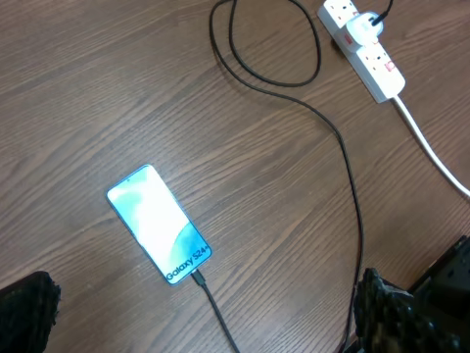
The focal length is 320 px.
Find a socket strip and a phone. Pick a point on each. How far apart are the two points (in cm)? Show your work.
Socket strip: pixel (373, 65), depth ~ 55.8 cm
Phone: pixel (141, 197), depth ~ 44.2 cm
Offset in the image plane ~ 44.5 cm
Depth offset = 55.8 - 44.2 = 11.6 cm
Total distance = sqrt(offset in the image plane**2 + depth offset**2) = sqrt(44.5**2 + 11.6**2) = 46.0 cm
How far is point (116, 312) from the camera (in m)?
0.42
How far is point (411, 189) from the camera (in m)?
0.57
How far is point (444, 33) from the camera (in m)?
0.65
